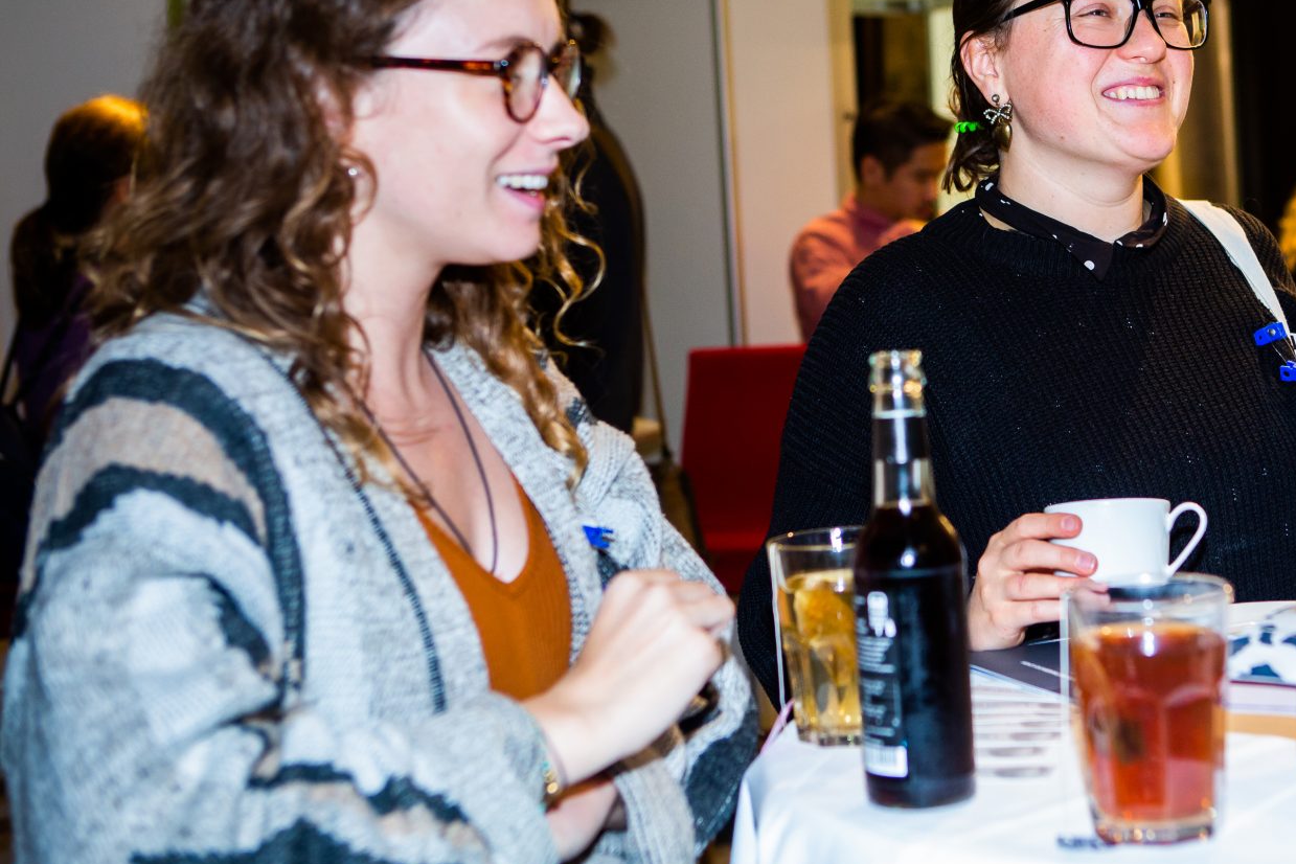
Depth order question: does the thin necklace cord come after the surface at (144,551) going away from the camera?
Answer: yes
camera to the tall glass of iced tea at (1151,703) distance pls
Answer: 125cm
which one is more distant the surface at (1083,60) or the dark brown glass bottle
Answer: the surface at (1083,60)
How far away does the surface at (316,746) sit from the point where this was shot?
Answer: 125cm
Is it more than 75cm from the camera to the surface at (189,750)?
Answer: yes
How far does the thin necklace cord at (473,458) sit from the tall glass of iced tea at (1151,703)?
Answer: 49cm
